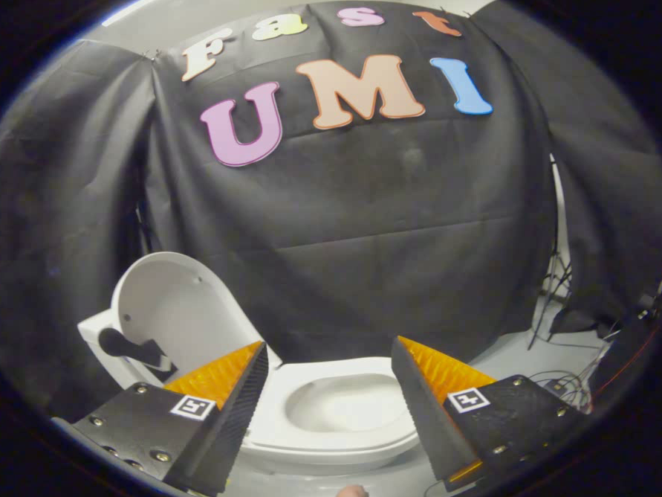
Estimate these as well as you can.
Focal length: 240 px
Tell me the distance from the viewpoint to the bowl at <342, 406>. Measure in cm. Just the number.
43.5
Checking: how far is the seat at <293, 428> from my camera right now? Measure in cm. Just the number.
36.0
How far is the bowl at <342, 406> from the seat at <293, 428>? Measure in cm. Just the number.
12.8
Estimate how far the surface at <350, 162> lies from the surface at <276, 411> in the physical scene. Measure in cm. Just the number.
78.7
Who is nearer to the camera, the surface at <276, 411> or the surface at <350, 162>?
surface at <276, 411>
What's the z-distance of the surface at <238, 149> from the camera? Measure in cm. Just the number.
72.2
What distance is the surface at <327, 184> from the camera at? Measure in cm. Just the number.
71.8
